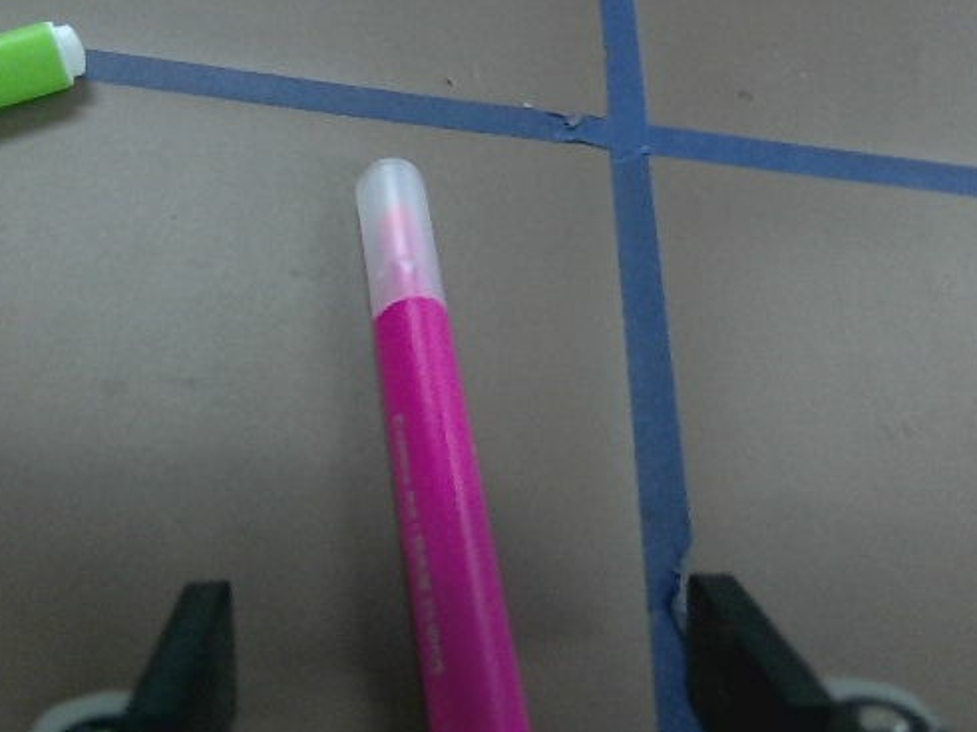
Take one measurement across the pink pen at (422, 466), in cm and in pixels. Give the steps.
Physical size ≈ 1.5 cm
Opposite edges: (394, 472), (474, 457)
Size in the image = √((474 - 394)² + (472 - 457)²) = 81 px
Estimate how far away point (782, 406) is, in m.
0.197
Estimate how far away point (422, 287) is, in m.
0.190
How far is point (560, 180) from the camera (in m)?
0.223
